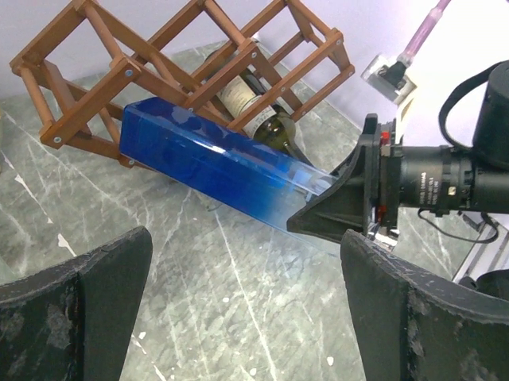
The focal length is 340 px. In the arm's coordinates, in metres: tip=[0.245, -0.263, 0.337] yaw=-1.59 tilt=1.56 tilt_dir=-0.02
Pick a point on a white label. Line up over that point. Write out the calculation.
White label: at (238, 95)
Spot straight below the gripper: (174, 375)
Error right in the picture ≈ 0.029 m
Error up in the picture ≈ 0.389 m
Picture right, in the arm's axes = (cos(yaw), sin(yaw)) = (cos(-1.59), sin(-1.59)) = (-0.019, -1.000)
Picture up, in the arm's axes = (-sin(yaw), cos(yaw)) = (1.000, -0.019)
Move = error right × picture right + error up × picture up = 0.029 × (-0.019, -1.000) + 0.389 × (1.000, -0.019) = (0.388, -0.036) m
New position = tip + move = (0.245, -0.263) + (0.388, -0.036) = (0.633, -0.299) m
Distance to move = √(0.388² + (-0.036)²) = 0.390 m
Lined up before moving (within 0.02 m)? 0.390 ≥ 0.02, so no
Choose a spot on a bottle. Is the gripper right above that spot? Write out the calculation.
Bottle: at (270, 128)
Spot straight below the gripper: (174, 375)
Error right in the picture ≈ 0.088 m
Error up in the picture ≈ 0.345 m
Picture right, in the arm's axes = (cos(yaw), sin(yaw)) = (cos(-1.59), sin(-1.59)) = (-0.019, -1.000)
Picture up, in the arm's axes = (-sin(yaw), cos(yaw)) = (1.000, -0.019)
Move = error right × picture right + error up × picture up = 0.088 × (-0.019, -1.000) + 0.345 × (1.000, -0.019) = (0.343, -0.095) m
New position = tip + move = (0.245, -0.263) + (0.343, -0.095) = (0.588, -0.358) m
Distance to move = √(0.343² + (-0.095)²) = 0.356 m
Lined up (within 0.02 m)? 0.356 ≥ 0.02, so no
